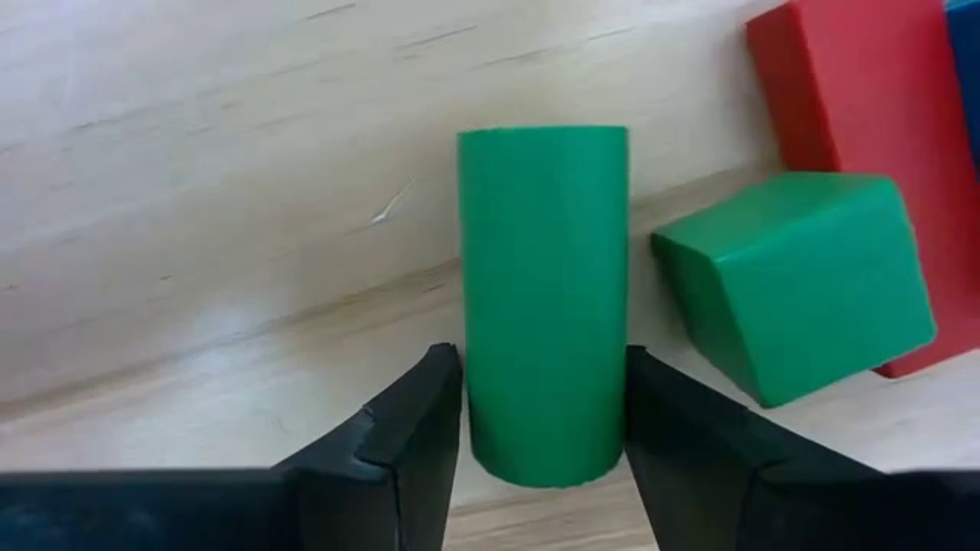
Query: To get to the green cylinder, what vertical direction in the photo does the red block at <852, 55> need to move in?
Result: down
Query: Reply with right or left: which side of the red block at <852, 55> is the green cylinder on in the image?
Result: left
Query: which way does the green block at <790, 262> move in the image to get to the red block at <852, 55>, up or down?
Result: up
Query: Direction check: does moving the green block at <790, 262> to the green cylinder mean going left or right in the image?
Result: left
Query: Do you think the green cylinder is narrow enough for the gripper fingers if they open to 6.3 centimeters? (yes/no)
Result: Yes.
